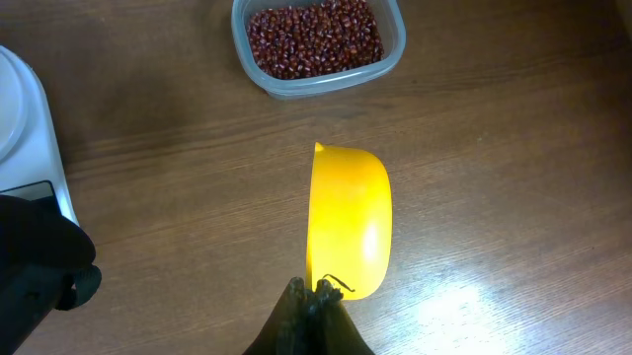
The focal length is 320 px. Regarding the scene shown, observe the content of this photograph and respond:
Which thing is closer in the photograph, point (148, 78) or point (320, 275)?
point (320, 275)

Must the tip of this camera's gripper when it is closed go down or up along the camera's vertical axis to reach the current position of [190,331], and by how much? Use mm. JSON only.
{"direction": "down", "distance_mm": 117}

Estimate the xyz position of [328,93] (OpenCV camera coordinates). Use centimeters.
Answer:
(1.7, -9.7, 36.9)

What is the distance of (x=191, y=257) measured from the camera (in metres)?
0.323

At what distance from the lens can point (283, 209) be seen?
343mm

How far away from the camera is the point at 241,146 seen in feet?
1.137

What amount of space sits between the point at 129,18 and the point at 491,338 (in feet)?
1.756

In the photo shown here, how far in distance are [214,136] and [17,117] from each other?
6.77 inches

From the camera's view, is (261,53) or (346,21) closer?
(261,53)

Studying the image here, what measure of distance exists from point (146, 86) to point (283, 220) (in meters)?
0.206

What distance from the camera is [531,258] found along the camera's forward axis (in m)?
0.373

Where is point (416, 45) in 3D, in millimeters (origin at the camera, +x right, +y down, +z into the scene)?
(128, -163, 395)

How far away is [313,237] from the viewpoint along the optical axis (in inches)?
3.70

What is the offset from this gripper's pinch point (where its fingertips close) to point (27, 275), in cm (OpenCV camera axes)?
(-12.0, 0.7, 3.9)

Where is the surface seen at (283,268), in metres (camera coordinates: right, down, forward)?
(-0.030, 0.095, 0.334)

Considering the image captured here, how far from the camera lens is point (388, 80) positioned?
382 mm

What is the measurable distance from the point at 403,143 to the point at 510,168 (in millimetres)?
138

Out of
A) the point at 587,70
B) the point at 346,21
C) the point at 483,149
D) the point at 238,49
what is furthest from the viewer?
the point at 587,70

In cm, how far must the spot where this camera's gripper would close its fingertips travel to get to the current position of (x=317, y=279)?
0.5

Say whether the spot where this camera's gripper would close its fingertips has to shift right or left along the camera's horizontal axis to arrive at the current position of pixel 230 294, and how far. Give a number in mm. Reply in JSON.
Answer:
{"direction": "left", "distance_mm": 83}

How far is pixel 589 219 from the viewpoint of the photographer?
39.1 cm

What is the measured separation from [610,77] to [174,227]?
584 millimetres

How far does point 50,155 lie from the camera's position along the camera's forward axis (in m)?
0.299

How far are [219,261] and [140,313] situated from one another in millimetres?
87

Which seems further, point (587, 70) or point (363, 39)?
point (587, 70)

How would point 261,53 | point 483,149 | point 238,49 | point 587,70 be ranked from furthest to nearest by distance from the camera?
point 587,70 → point 483,149 → point 261,53 → point 238,49

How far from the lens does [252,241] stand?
333 mm
